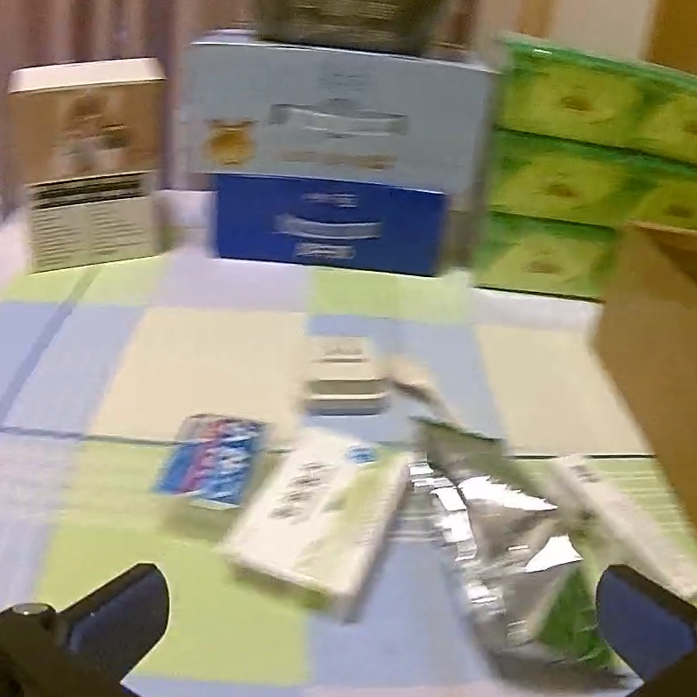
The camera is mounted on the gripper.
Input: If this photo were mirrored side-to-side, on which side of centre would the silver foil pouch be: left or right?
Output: Left
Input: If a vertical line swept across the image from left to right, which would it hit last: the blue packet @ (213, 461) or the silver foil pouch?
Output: The silver foil pouch
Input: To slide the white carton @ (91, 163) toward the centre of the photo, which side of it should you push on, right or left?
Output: Left
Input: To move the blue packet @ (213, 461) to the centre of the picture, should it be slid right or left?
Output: Right
